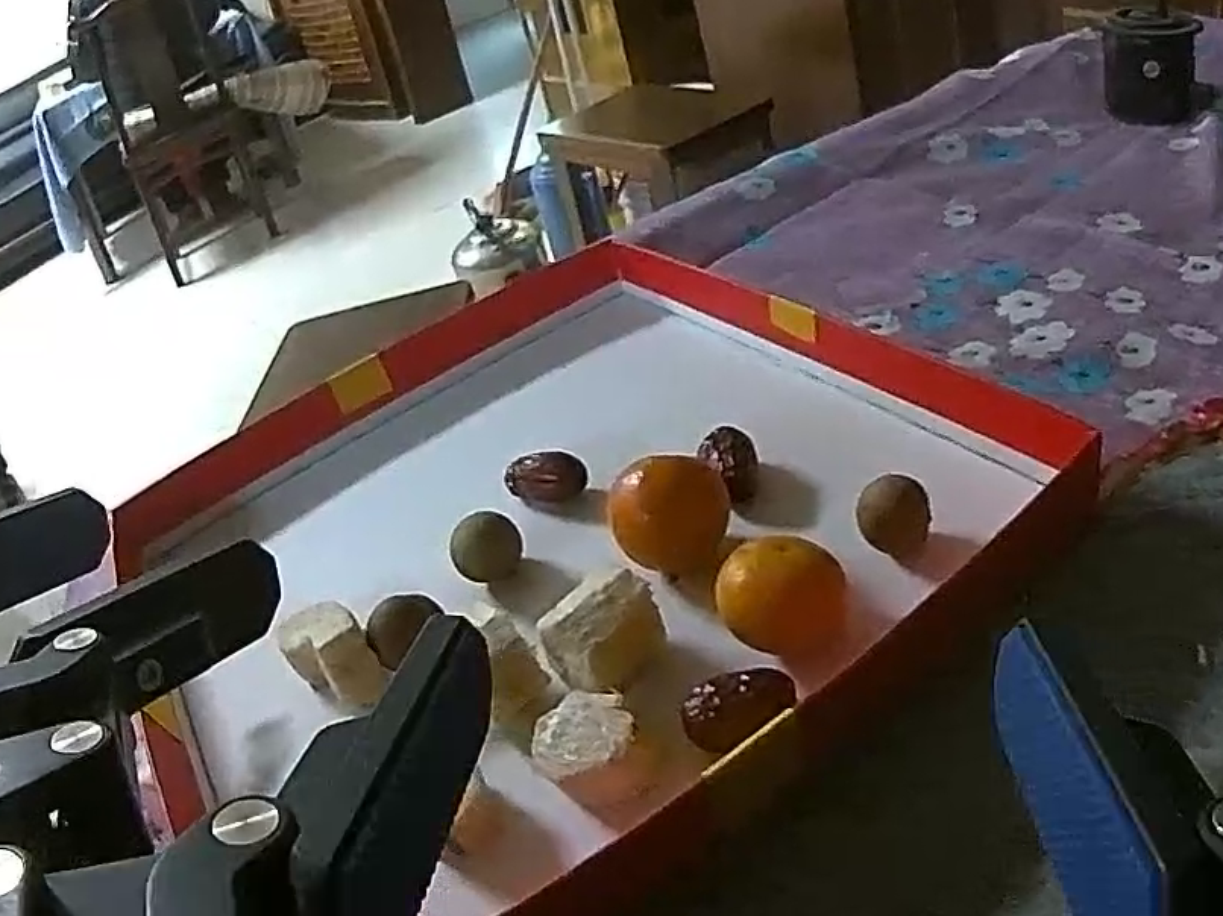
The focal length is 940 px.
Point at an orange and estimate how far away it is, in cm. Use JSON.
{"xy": [783, 587], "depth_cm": 22.7}
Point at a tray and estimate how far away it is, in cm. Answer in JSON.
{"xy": [615, 354], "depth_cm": 39.1}
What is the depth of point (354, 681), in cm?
23.6
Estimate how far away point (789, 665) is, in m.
0.237
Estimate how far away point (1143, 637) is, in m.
0.226
